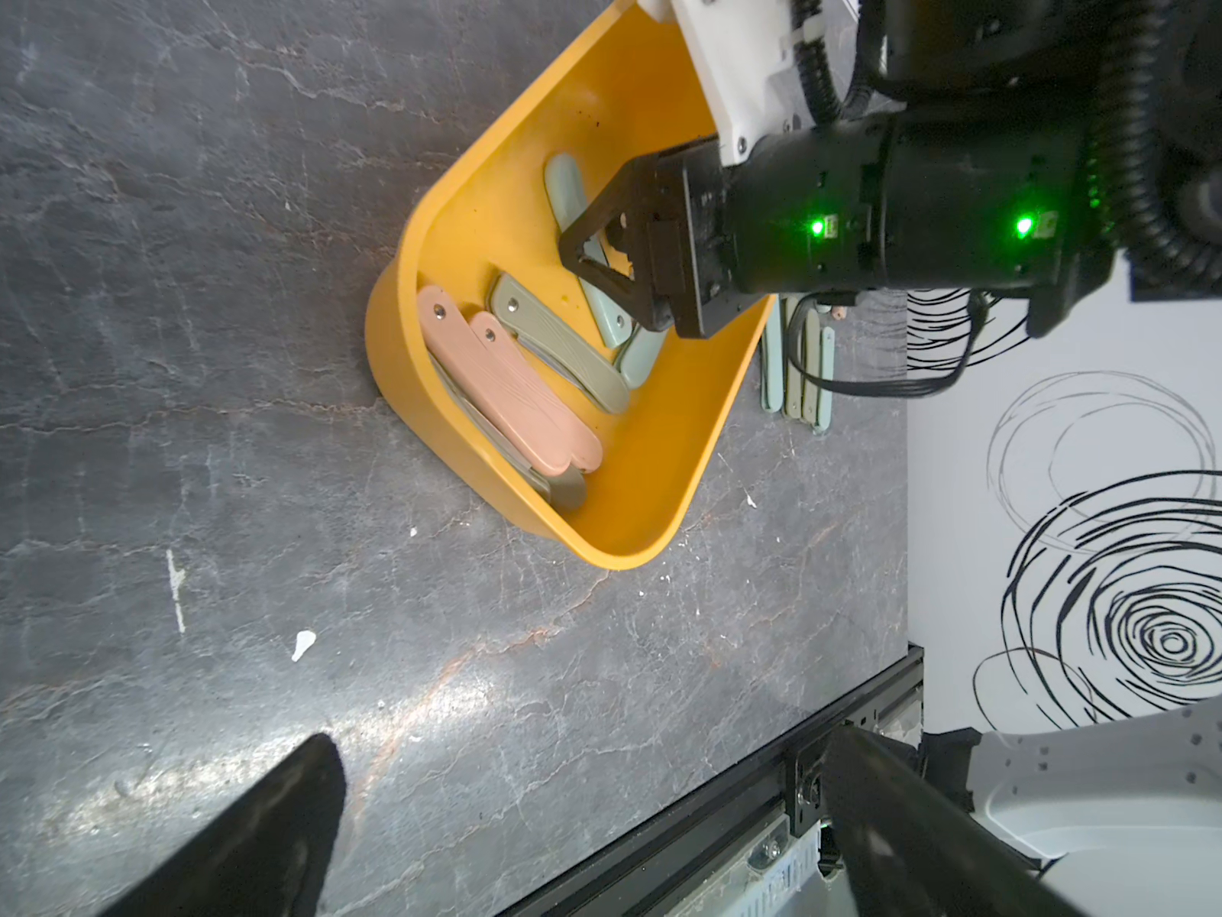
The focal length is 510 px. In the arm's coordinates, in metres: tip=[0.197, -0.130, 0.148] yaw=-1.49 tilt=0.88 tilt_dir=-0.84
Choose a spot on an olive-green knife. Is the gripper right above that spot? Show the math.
Olive-green knife: pixel (560, 342)
Going straight down, the gripper lands at: (325, 611)
Offset right in the image: about 0.109 m
Offset up in the image: about 0.113 m
Image right, in the arm's axes = (cos(yaw), sin(yaw)) = (cos(-1.49), sin(-1.49)) = (0.081, -0.997)
Image up, in the arm's axes = (-sin(yaw), cos(yaw)) = (0.997, 0.081)
Move = offset right * image right + offset up * image up = 0.109 * (0.081, -0.997) + 0.113 * (0.997, 0.081) = (0.121, -0.100) m
Target = tip + move = (0.197, -0.130) + (0.121, -0.100) = (0.318, -0.230) m
Distance to move = sqrt(0.121^2 + (-0.100)^2) = 0.157 m
Lined up (within 0.02 m)? 0.157 >= 0.02, so no
